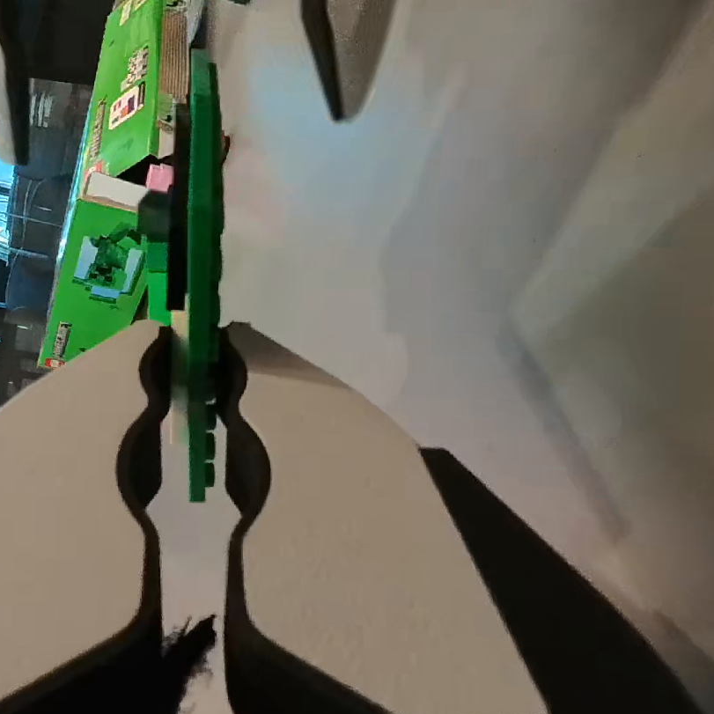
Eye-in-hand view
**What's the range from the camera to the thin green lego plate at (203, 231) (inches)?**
4.0 in

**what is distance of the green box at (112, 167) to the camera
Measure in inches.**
19.1 in

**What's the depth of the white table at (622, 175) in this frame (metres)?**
0.142 m

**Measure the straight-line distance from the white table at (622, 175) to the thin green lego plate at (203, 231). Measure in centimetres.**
7.9 cm

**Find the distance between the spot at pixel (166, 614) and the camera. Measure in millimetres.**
343 mm

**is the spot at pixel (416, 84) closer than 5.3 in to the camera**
no

